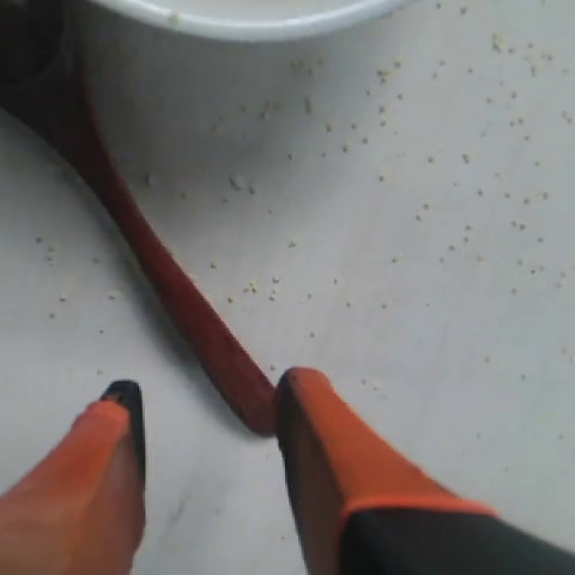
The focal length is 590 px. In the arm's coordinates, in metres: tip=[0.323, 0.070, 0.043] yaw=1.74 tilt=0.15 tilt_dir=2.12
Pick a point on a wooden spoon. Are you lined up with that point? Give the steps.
Wooden spoon: at (12, 50)
Going straight down, the gripper lands at: (186, 326)
Gap right in the image ≈ -0.043 m
Gap up in the image ≈ 0.072 m
Image right, in the arm's axes = (cos(yaw), sin(yaw)) = (cos(1.74), sin(1.74)) = (-0.168, 0.986)
Image up, in the arm's axes = (-sin(yaw), cos(yaw)) = (-0.986, -0.168)
Move = gap right × image right + gap up × image up = -0.043 × (-0.168, 0.986) + 0.072 × (-0.986, -0.168) = (-0.064, -0.054) m
Goal = tip + move = (0.323, 0.070) + (-0.064, -0.054) = (0.259, 0.016) m
Distance to move = √((-0.064)² + (-0.054)²) = 0.084 m
Lined up (within 0.02 m)? 0.084 ≥ 0.02, so no
